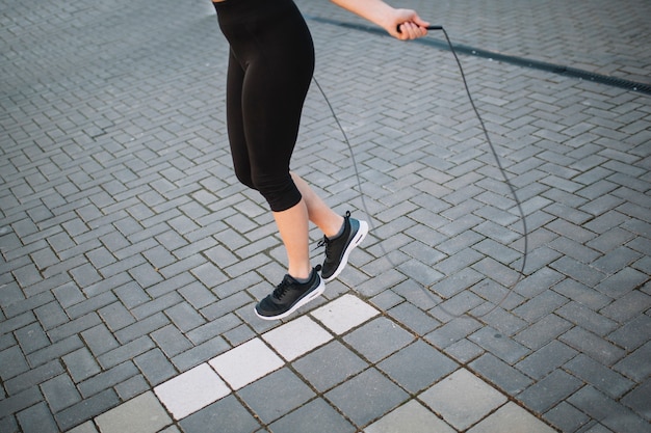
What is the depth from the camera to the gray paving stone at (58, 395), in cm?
286.9
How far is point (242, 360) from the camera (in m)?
2.914
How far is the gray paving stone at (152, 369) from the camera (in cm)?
296.1
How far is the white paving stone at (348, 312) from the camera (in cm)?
316.8
